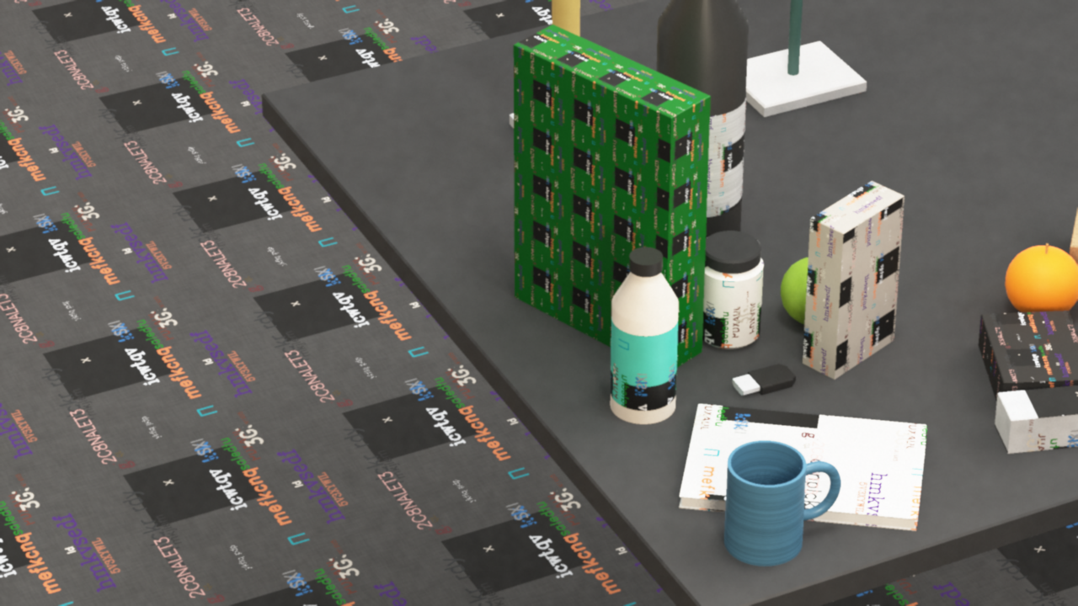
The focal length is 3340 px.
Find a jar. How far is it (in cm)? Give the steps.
Location: (732, 289)
Opposite edges: (731, 349), (735, 231)
Size in the image = √((735 - 731)² + (349 - 231)²) = 118 px
Physical size ≈ 11.2 cm
Distance from the camera = focal length × physical size / size in the image = 3340 × 11.2 / 118 = 317.0 cm
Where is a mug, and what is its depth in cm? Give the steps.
Location: (771, 501)
Opposite edges: (780, 563), (785, 443)
Size in the image = √((785 - 780)² + (563 - 443)²) = 120 px
Physical size ≈ 10.3 cm
Distance from the camera = focal length × physical size / size in the image = 3340 × 10.3 / 120 = 286.7 cm
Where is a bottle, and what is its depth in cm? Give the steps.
Location: (643, 342)
Opposite edges: (612, 335), (677, 336)
Size in the image = √((677 - 612)² + (336 - 335)²) = 65 px
Physical size ≈ 5.9 cm
Distance from the camera = focal length × physical size / size in the image = 3340 × 5.9 / 65 = 303.2 cm
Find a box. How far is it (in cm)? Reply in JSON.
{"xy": [605, 182], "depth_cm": 306.8}
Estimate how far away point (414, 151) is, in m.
3.46
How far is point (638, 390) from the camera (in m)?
3.04
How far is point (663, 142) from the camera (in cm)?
299.0
